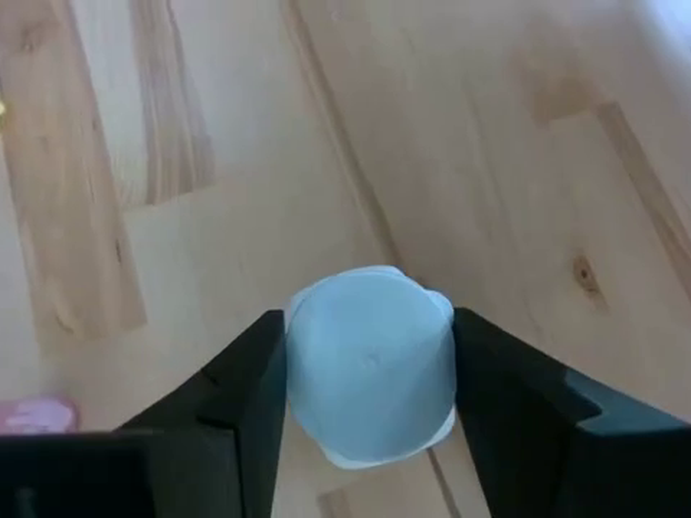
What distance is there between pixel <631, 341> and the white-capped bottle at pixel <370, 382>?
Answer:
5.4 inches
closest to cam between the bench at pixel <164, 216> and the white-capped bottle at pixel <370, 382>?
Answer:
the white-capped bottle
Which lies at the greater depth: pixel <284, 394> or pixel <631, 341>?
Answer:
pixel <631, 341>
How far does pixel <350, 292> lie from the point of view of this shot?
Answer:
3.9 inches
